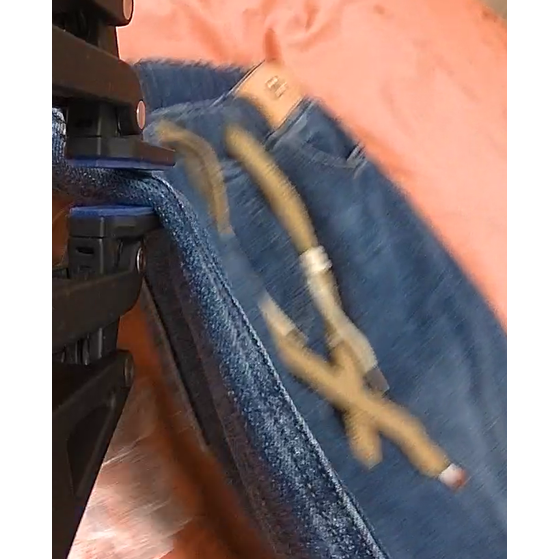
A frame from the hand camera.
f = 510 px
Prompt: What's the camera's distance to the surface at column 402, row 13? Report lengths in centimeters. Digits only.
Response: 65.5

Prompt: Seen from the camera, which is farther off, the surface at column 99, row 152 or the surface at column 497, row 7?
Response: surface at column 497, row 7

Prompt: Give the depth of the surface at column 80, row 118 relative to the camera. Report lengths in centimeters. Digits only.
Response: 9.3

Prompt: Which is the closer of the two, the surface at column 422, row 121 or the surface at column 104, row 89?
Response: surface at column 104, row 89

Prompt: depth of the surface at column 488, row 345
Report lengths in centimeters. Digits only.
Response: 37.1

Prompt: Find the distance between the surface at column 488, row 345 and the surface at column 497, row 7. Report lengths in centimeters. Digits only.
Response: 154.3

